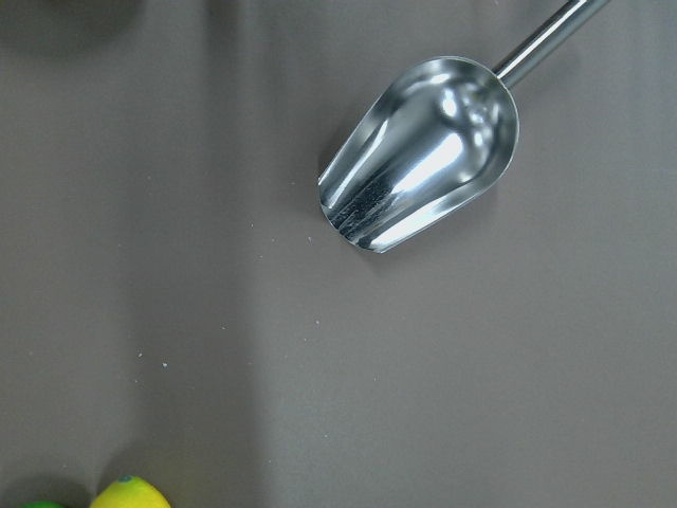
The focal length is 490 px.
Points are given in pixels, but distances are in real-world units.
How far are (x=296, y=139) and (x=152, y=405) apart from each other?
22.7 centimetres

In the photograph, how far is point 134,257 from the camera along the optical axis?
36.3 centimetres

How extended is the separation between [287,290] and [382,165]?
11.6 cm

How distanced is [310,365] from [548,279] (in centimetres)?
19.3

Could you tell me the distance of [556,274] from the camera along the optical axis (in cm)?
37.4

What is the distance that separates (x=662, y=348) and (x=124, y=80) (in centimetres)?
45.6

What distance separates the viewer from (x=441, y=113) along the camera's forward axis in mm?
343

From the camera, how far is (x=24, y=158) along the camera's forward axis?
1.175 feet

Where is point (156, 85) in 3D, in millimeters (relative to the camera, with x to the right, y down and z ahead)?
(-135, -123, 360)

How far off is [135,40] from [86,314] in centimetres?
20.5

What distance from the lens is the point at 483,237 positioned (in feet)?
1.219

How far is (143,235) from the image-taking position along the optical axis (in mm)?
363

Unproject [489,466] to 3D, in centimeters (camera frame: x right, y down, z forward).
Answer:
(11.5, 16.5, 37.7)

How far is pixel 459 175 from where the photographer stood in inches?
13.53

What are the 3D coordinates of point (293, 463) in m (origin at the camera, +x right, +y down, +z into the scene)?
(-0.035, 0.160, 0.371)

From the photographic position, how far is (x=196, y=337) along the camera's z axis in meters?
0.366

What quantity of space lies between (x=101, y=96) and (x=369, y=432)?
1.051ft

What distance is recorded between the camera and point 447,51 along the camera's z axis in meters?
0.368
